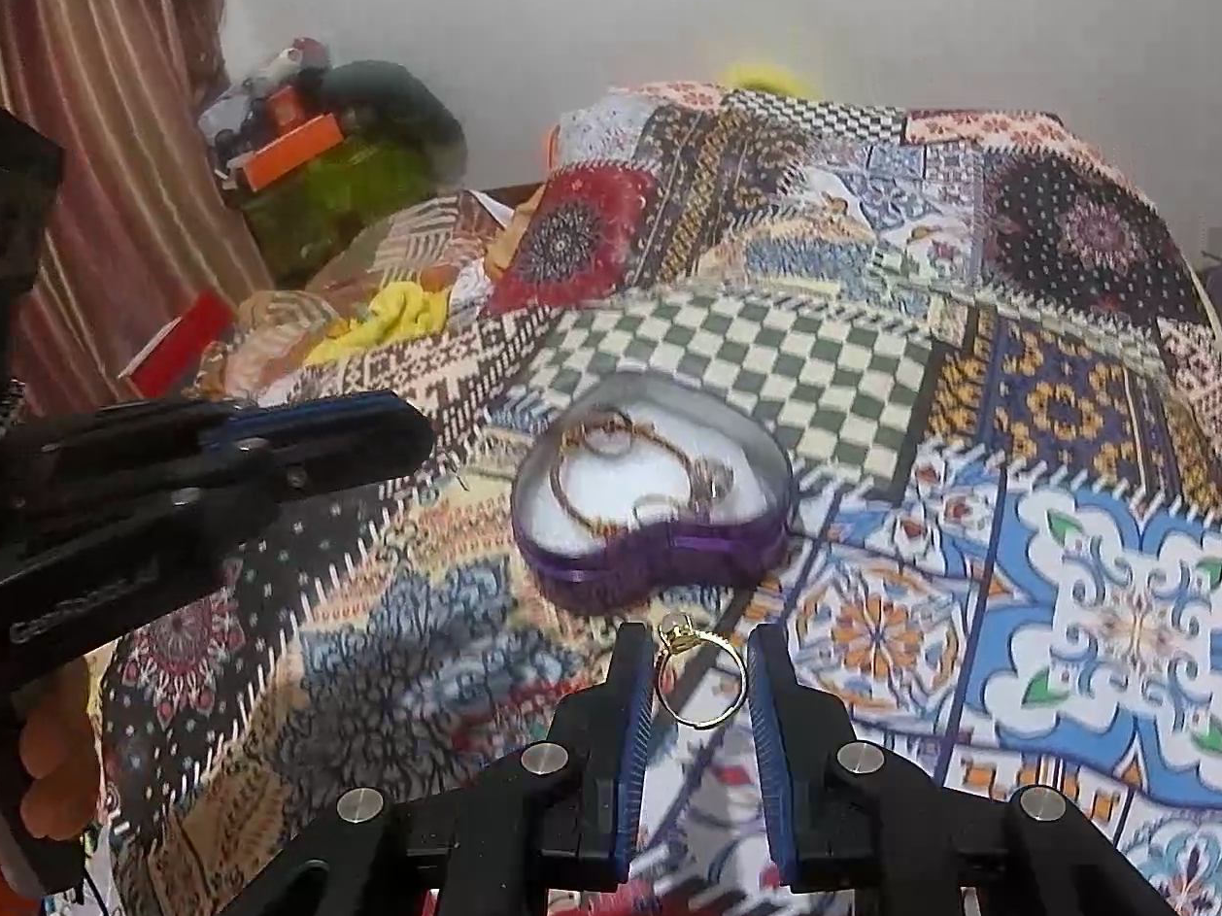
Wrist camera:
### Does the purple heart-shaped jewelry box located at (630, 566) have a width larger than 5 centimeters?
yes

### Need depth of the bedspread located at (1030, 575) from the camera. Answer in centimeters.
19.9 centimeters

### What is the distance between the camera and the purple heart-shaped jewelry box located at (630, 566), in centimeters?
20.1 centimeters

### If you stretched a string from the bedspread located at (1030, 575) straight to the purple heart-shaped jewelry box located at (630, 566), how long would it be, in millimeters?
148 millimeters

